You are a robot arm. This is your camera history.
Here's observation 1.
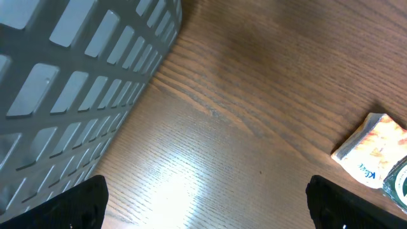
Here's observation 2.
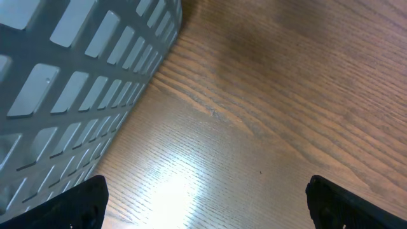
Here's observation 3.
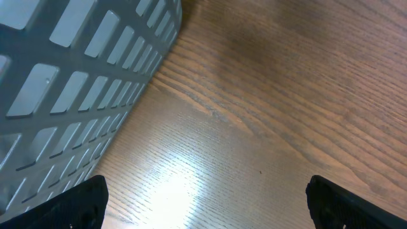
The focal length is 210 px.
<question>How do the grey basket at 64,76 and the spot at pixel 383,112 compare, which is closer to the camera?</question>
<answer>The grey basket at 64,76.</answer>
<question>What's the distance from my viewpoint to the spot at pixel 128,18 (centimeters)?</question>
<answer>~12.4 centimeters.</answer>
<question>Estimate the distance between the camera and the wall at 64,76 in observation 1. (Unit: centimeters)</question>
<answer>~11.3 centimeters.</answer>
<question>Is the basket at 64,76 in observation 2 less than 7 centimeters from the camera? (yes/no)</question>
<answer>No.</answer>
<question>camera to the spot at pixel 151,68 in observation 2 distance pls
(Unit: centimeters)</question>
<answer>~22.2 centimeters.</answer>
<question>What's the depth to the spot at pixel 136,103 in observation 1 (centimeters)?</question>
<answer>~28.2 centimeters.</answer>
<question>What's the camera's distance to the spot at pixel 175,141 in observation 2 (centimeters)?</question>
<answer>~28.2 centimeters.</answer>
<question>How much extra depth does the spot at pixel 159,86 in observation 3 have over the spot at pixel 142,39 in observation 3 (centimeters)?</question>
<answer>~12.3 centimeters.</answer>
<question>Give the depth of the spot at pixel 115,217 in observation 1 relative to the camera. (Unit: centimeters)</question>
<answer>~28.8 centimeters.</answer>
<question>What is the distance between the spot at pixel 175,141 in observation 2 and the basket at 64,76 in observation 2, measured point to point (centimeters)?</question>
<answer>~19.1 centimeters.</answer>
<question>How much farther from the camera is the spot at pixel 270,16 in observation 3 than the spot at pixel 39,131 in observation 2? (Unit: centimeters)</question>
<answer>15.7 centimeters.</answer>
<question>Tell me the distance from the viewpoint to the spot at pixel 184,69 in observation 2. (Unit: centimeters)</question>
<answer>~27.8 centimeters.</answer>
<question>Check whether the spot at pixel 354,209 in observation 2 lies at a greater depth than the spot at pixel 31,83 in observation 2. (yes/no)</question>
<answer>No.</answer>
